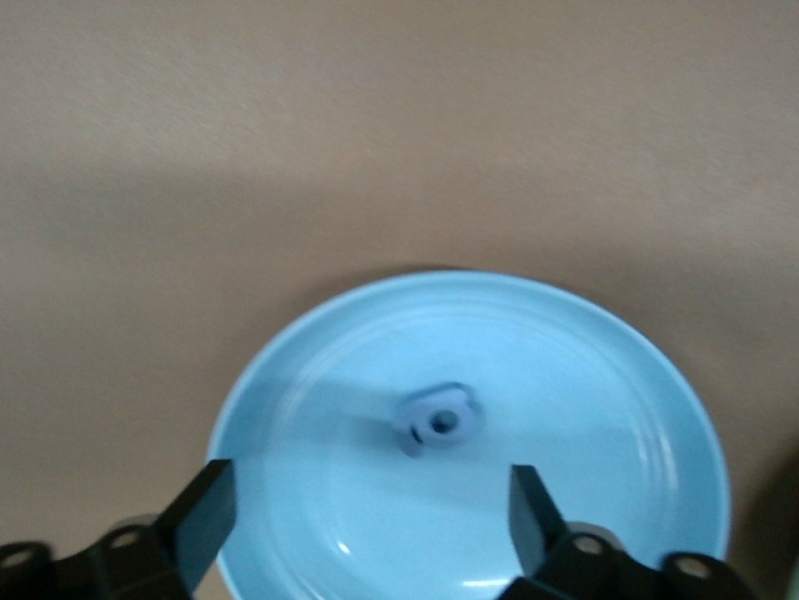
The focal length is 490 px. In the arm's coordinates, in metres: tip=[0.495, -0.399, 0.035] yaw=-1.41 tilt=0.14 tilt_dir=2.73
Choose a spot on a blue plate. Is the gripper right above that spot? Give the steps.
Blue plate: at (347, 519)
Going straight down, the gripper lands at: (384, 441)
Gap right in the image ≈ -0.017 m
Gap up in the image ≈ -0.038 m
Image right, in the arm's axes = (cos(yaw), sin(yaw)) = (cos(-1.41), sin(-1.41)) = (0.160, -0.987)
Image up, in the arm's axes = (-sin(yaw), cos(yaw)) = (0.987, 0.160)
Move = gap right * image right + gap up * image up = -0.017 * (0.160, -0.987) + (-0.038) * (0.987, 0.160) = (-0.040, 0.011) m
New position = tip + move = (0.495, -0.399) + (-0.040, 0.011) = (0.455, -0.388) m
Length of the move = sqrt((-0.040)^2 + 0.011^2) = 0.041 m
Lined up (within 0.02 m)? 0.041 >= 0.02, so no
